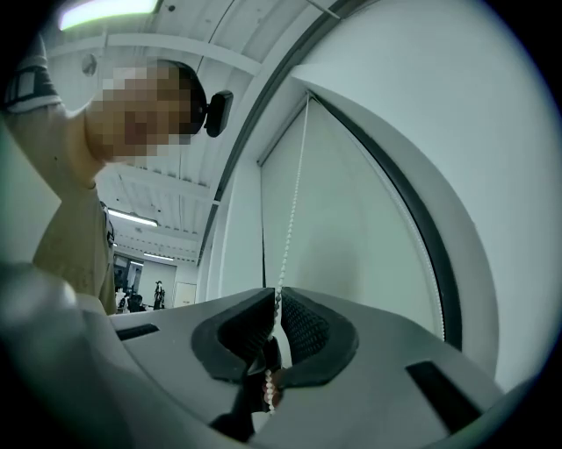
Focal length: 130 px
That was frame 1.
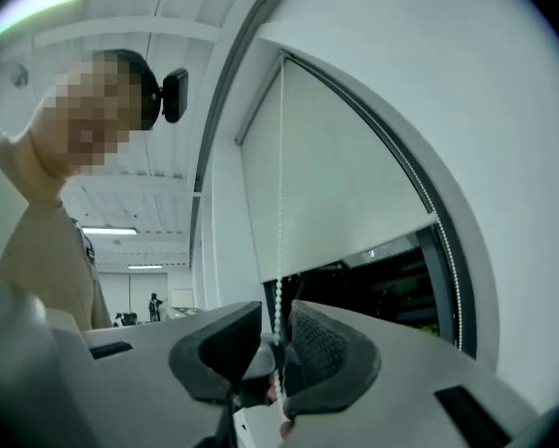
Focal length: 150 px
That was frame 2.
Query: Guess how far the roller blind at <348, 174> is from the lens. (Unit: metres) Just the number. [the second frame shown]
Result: 0.389
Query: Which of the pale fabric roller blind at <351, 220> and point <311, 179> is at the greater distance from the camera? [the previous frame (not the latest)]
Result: point <311, 179>
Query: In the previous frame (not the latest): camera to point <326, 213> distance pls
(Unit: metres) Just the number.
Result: 0.465
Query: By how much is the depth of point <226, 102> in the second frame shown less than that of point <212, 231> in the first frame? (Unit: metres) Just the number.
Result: 1.724
